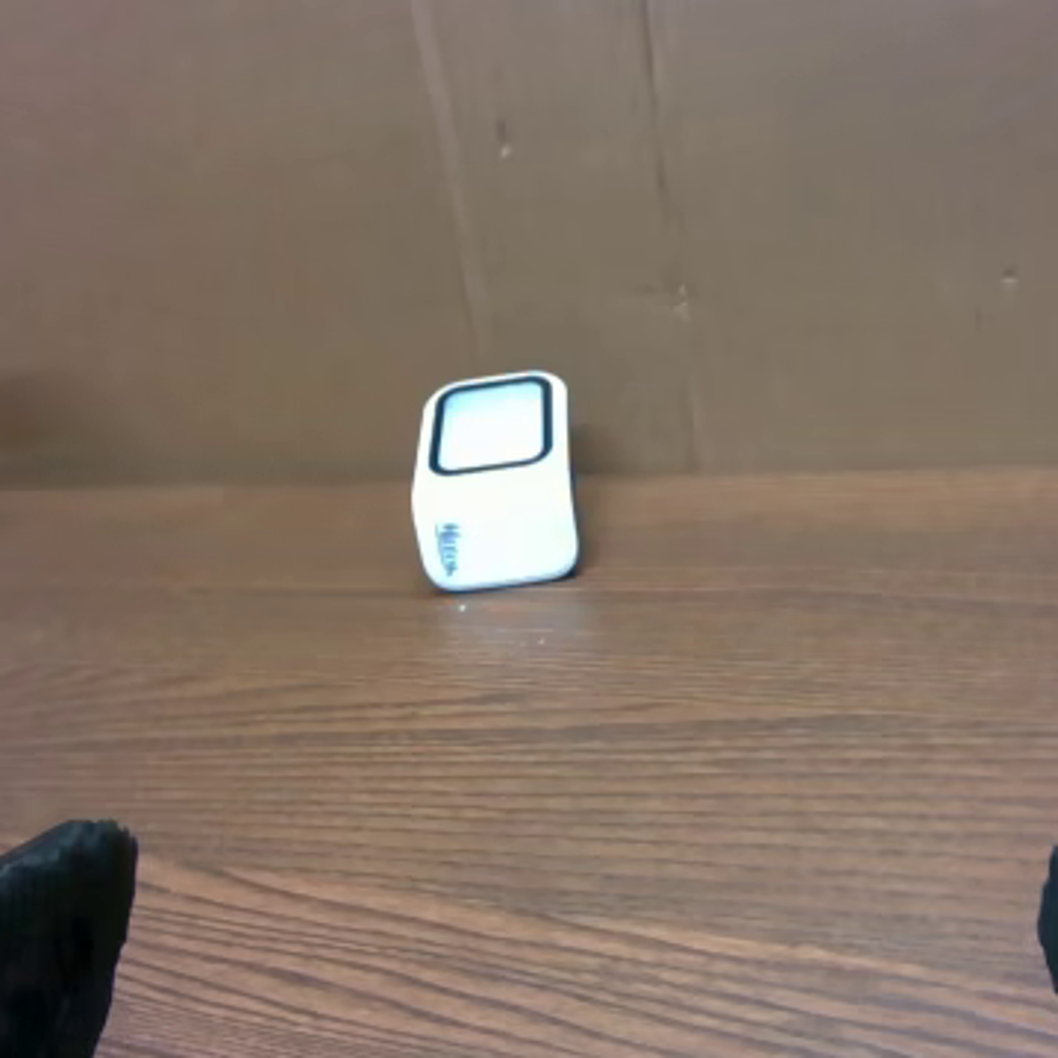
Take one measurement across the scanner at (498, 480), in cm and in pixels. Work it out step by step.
Actual size ≈ 8.9 cm
Edge pixels: (412, 489), (570, 474)
Apparent size = √((570 - 412)² + (489 - 474)²) = 159 px
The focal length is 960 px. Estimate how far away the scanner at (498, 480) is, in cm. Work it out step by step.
Distance from the camera = focal length · actual size / apparent size = 960 · 8.9 / 159 = 53.7 cm
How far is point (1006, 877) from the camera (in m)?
0.310
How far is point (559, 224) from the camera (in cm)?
60.4
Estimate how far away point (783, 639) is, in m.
0.455
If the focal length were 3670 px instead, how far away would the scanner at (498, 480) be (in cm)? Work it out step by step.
Distance from the camera = focal length · actual size / apparent size = 3670 · 8.9 / 159 = 205.4 cm
